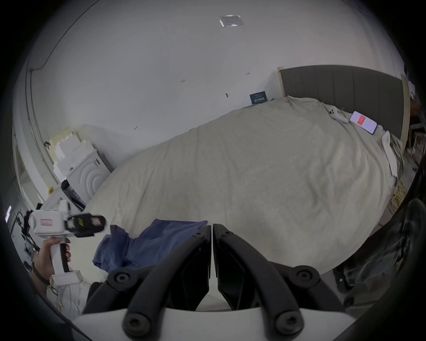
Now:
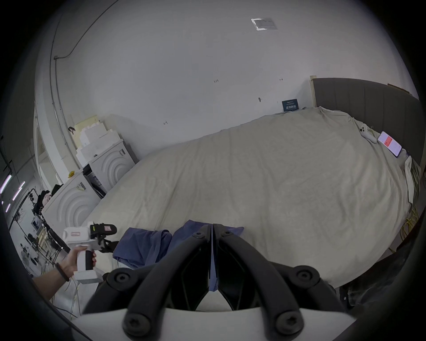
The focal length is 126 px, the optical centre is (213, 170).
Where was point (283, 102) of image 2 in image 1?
[251, 96]
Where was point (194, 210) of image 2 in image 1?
[162, 209]
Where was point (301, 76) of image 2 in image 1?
[269, 68]
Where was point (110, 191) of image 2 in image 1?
[89, 202]
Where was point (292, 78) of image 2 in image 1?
[259, 71]
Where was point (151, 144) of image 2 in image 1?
[124, 151]
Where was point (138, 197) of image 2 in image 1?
[113, 204]
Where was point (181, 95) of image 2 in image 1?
[149, 98]
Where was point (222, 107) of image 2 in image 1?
[190, 106]
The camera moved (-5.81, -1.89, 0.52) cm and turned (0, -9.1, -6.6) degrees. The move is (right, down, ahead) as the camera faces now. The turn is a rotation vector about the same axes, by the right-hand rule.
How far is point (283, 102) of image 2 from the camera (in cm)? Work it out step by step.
Match in image 1: (251, 96)
Lens distortion: too large to triangulate
Depth: about 99.7 cm
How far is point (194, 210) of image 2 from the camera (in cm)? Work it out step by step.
Match in image 1: (162, 209)
Lens distortion: too large to triangulate
Depth: about 40.2 cm
